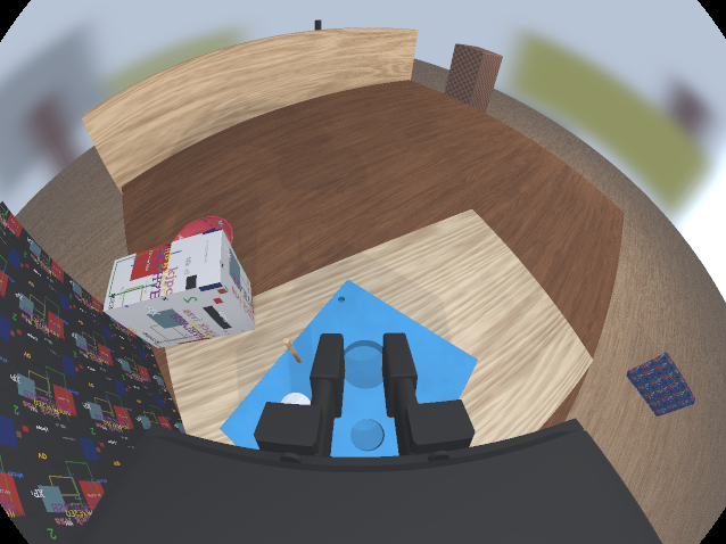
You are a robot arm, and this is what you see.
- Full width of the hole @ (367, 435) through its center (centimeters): 3.0
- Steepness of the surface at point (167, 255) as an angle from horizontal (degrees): 0
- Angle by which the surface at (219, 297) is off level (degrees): 90
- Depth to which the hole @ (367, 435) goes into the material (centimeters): 1.2
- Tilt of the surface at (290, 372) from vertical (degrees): 90
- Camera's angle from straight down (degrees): 34
